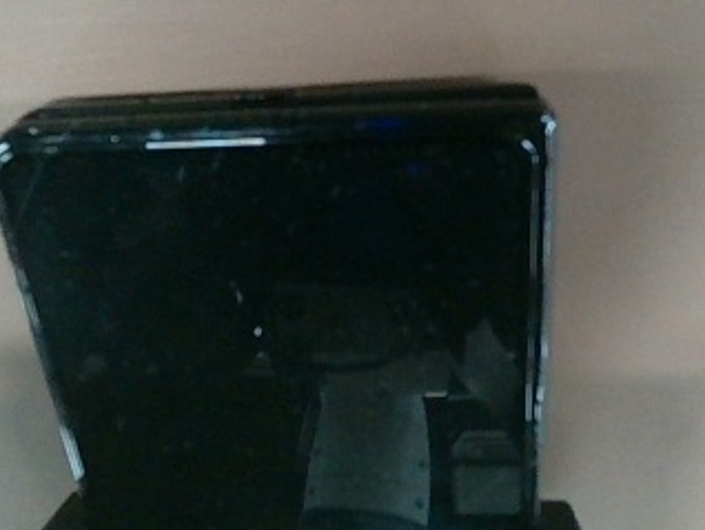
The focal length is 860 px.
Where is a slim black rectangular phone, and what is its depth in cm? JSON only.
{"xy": [282, 287], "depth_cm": 11.5}
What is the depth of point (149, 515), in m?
0.134
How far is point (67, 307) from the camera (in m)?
0.119
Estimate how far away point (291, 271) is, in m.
0.114
